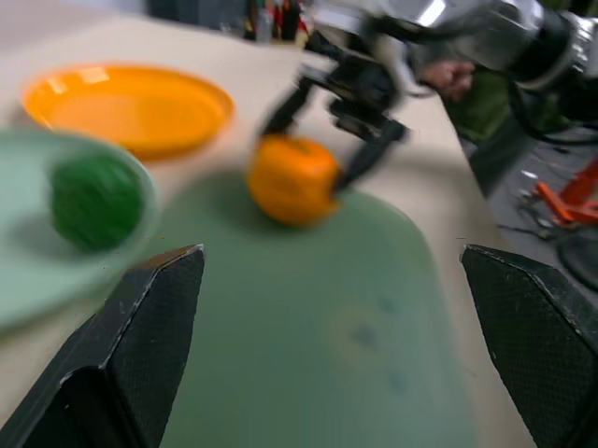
<question>Checking: how far is the spot at pixel x=114, y=233 from my camera right now?</question>
<answer>Around 22.7 centimetres.</answer>
<question>Estimate the distance from the camera to the spot at pixel x=422, y=275.</question>
<answer>It's 26.9 centimetres away.</answer>
<question>As seen in the photo, which lies farther from the camera: the spot at pixel x=122, y=289 or the spot at pixel x=381, y=191?</question>
<answer>The farther one is the spot at pixel x=381, y=191.</answer>
<question>how far is it the spot at pixel x=422, y=275 to the spot at pixel x=527, y=316</question>
<answer>About 20.1 centimetres, straight-line.</answer>
<question>i need the depth for the spot at pixel x=151, y=378</question>
<answer>Maybe 6.7 centimetres.</answer>
